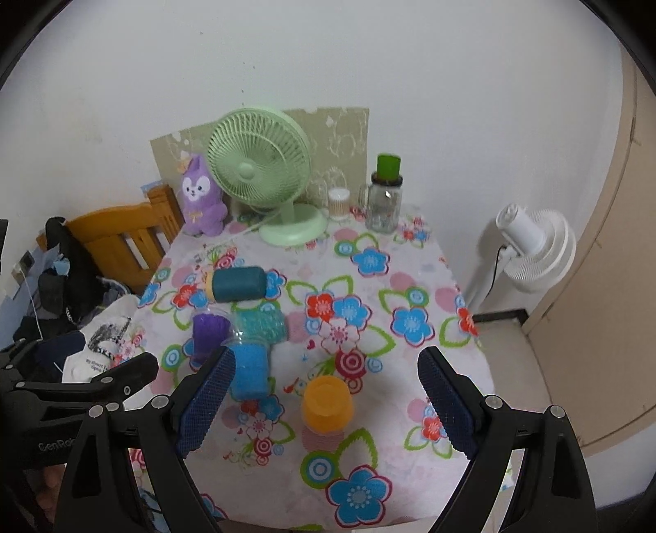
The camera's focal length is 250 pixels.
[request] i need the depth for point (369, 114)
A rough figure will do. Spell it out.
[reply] five hundred eleven millimetres
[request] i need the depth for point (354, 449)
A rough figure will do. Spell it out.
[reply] two hundred eighty-five millimetres
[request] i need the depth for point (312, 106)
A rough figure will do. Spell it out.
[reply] four hundred ninety-five millimetres
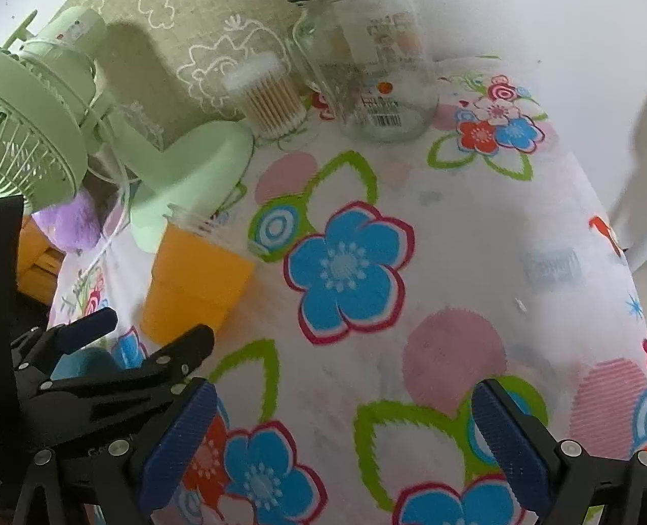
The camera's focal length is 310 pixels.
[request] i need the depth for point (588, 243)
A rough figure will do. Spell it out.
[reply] one hundred thirty-five millimetres
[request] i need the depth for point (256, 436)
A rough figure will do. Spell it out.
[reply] one hundred sixty-one millimetres
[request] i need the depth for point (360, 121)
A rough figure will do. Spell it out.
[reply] two hundred eight millimetres
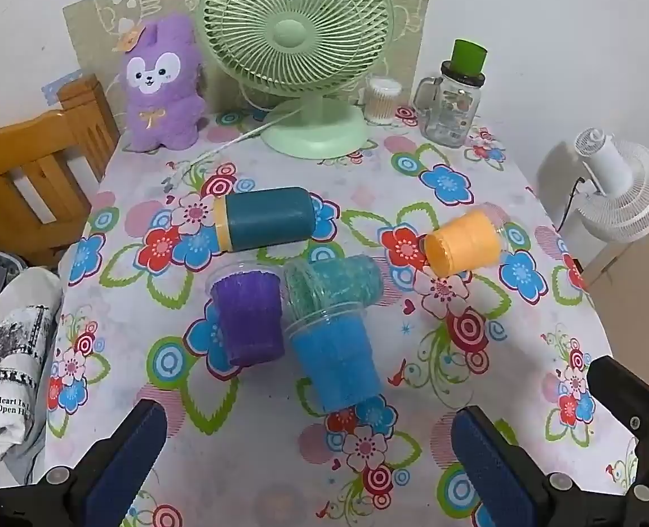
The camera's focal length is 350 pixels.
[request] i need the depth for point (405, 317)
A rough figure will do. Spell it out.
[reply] three hundred fifty-eight millimetres
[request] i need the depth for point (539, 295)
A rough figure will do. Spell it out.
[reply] three hundred eighty-seven millimetres
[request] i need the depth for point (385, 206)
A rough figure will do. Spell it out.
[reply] four hundred fifty-two millimetres
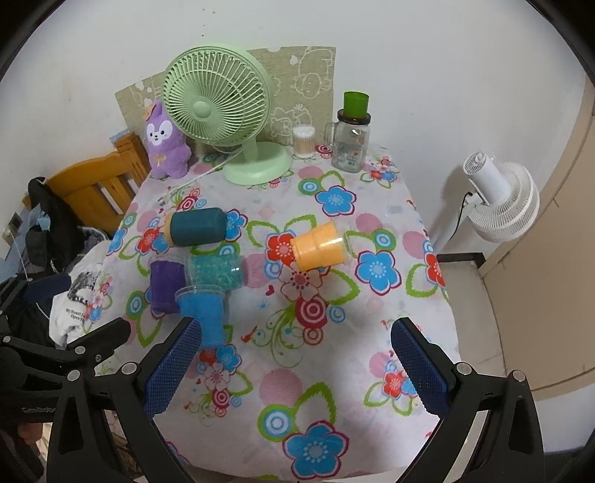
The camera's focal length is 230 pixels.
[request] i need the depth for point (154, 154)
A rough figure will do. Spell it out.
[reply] four hundred sixty-nine millimetres
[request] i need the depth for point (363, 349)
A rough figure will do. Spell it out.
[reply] two hundred ninety-three millimetres
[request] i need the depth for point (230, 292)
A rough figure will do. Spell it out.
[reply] three hundred fifty-one millimetres
